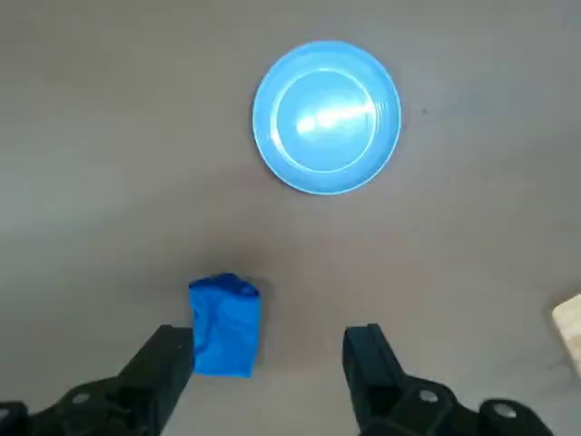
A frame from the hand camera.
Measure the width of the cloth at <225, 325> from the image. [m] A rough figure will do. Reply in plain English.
The cloth at <225, 325> measures 0.10 m across.
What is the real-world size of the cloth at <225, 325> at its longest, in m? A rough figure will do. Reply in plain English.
The overall length of the cloth at <225, 325> works out to 0.15 m.
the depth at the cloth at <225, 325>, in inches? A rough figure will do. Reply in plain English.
Relative to the camera, the cloth at <225, 325> sits at a depth of 20 in.
